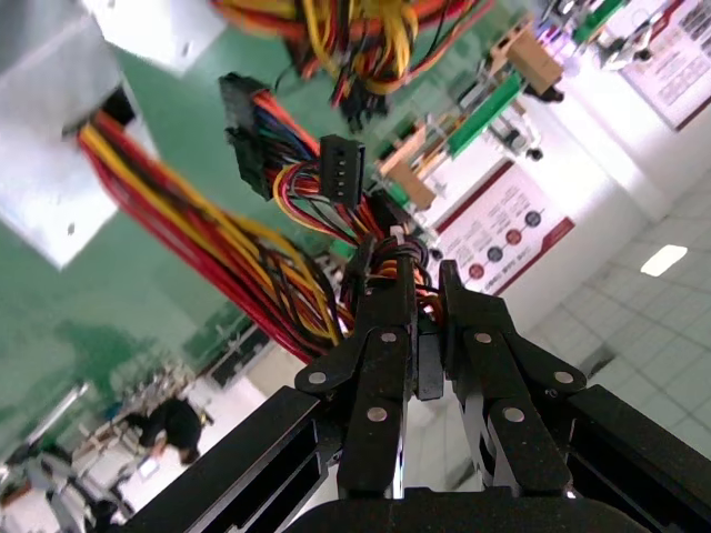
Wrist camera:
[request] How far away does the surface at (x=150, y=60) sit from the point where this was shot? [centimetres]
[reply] I'd estimate 26.1 cm.
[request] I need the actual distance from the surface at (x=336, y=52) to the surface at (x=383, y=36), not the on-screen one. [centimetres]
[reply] Close to 2.6 cm.
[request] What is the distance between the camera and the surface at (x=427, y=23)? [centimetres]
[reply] It's about 25.1 cm away.
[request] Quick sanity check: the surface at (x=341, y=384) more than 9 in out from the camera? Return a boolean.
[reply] false
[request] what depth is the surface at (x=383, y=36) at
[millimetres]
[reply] Around 248 mm.
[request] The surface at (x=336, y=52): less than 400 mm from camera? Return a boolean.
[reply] true
